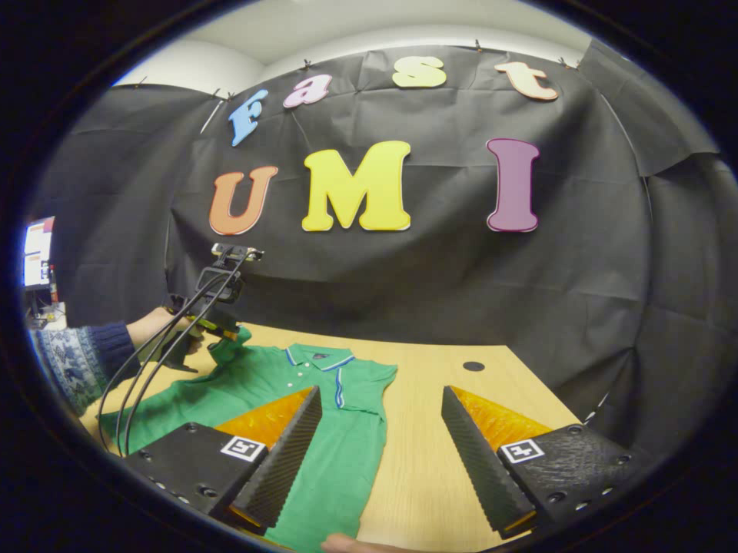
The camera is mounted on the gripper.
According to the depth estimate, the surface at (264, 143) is 0.810 m from the camera.
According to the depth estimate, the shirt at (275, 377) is 0.435 m from the camera.
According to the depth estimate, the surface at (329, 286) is 0.751 m from the camera.
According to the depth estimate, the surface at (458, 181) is 0.608 m from the camera.
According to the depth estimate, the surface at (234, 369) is 0.440 m from the camera.
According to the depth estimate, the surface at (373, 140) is 0.680 m from the camera.
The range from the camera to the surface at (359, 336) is 0.751 m.
